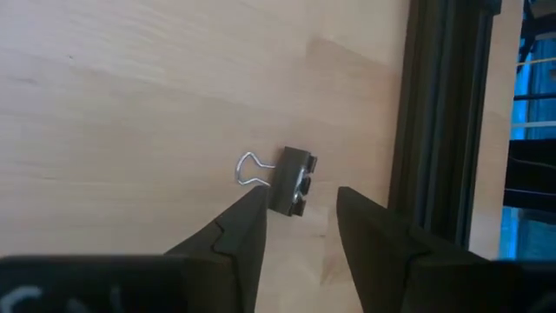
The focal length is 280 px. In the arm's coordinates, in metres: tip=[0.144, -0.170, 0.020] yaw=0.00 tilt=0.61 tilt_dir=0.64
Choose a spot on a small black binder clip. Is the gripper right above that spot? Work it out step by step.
Small black binder clip: pixel (294, 179)
Where the gripper would land: (263, 193)
Offset right in the picture: about 0.013 m
Offset up in the picture: about 0.007 m
Picture right, in the arm's axes = (cos(yaw), sin(yaw)) = (cos(0.00), sin(0.00)) = (1.000, 0.000)
Picture up, in the arm's axes = (-sin(yaw), cos(yaw)) = (0.000, 1.000)
Move = offset right * picture right + offset up * picture up = 0.013 * (1.000, 0.000) + 0.007 * (0.000, 1.000) = (0.013, 0.007) m
Target = tip + move = (0.144, -0.170) + (0.013, 0.007) = (0.157, -0.163) m
Distance to move = sqrt(0.013^2 + 0.007^2) = 0.015 m
Lined up (within 0.02 m)? 0.015 < 0.02, so yes
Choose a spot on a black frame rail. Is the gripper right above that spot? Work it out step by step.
Black frame rail: pixel (439, 123)
Where the gripper would land: (263, 193)
Offset right in the picture: about 0.126 m
Offset up in the picture: about 0.041 m
Picture right, in the arm's axes = (cos(yaw), sin(yaw)) = (cos(0.00), sin(0.00)) = (1.000, 0.000)
Picture up, in the arm's axes = (-sin(yaw), cos(yaw)) = (0.000, 1.000)
Move = offset right * picture right + offset up * picture up = 0.126 * (1.000, 0.000) + 0.041 * (0.000, 1.000) = (0.126, 0.041) m
Target = tip + move = (0.144, -0.170) + (0.126, 0.041) = (0.270, -0.129) m
Distance to move = sqrt(0.126^2 + 0.041^2) = 0.133 m
Lined up (within 0.02 m)? 0.133 >= 0.02, so no
